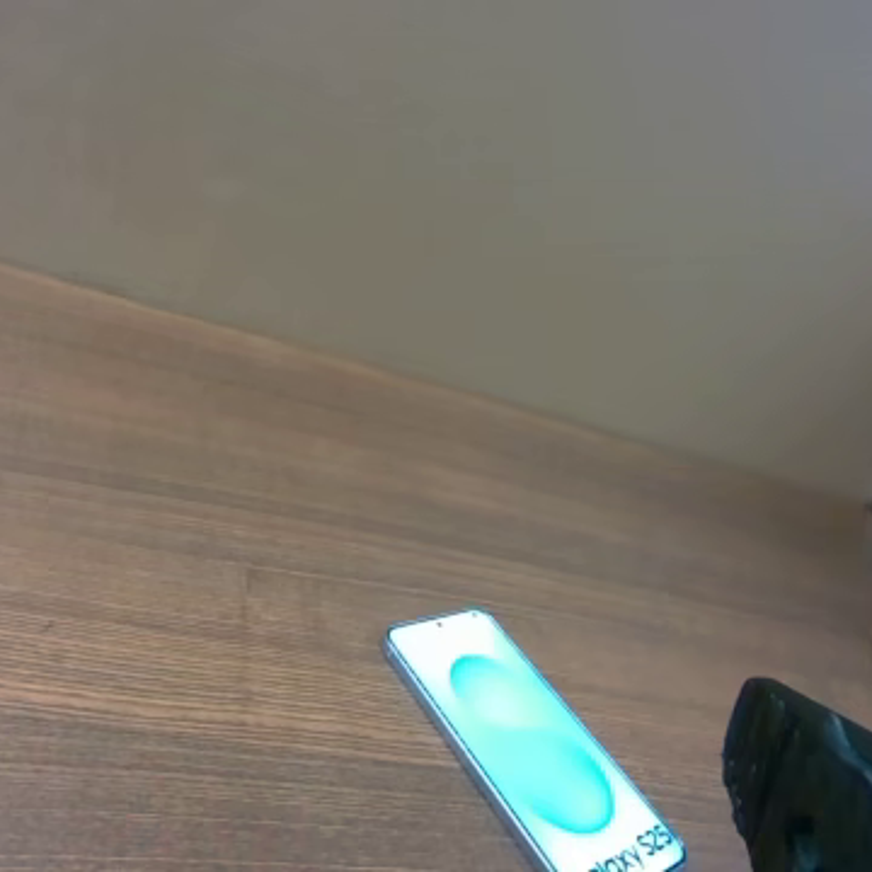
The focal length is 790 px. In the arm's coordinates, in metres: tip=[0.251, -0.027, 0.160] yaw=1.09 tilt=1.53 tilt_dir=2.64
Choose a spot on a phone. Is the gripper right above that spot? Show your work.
Phone: at (582, 819)
Spot straight below the gripper: below the image
Offset right in the image ≈ 0.164 m
Offset up in the image ≈ 0.137 m
Image right, in the arm's axes = (cos(yaw), sin(yaw)) = (cos(1.09), sin(1.09)) = (0.462, 0.887)
Image up, in the arm's axes = (-sin(yaw), cos(yaw)) = (-0.887, 0.462)
Move = offset right * image right + offset up * image up = 0.164 * (0.462, 0.887) + 0.137 * (-0.887, 0.462) = (-0.046, 0.209) m
Target = tip + move = (0.251, -0.027) + (-0.046, 0.209) = (0.205, 0.182) m
Length of the move = sqrt((-0.046)^2 + 0.209^2) = 0.214 m
Lined up (within 0.02 m)? 0.214 >= 0.02, so no
